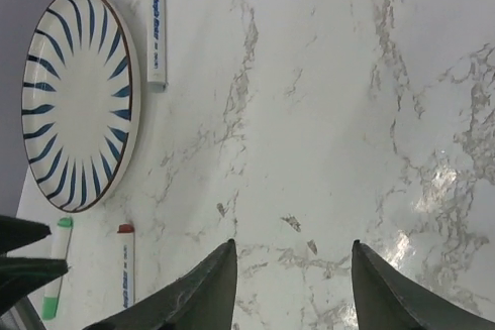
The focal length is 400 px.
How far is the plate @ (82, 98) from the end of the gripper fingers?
324 millimeters.
